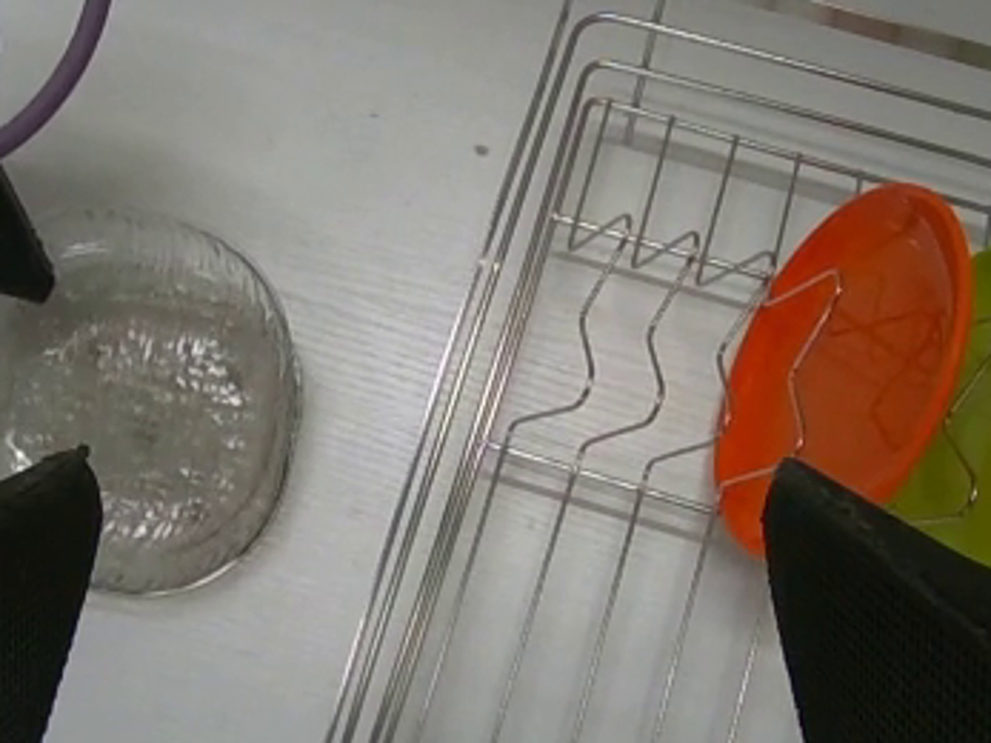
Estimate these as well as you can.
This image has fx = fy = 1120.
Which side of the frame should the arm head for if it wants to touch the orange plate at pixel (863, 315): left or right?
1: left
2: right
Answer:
2
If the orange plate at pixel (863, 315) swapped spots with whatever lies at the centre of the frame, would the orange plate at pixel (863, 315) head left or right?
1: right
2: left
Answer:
2
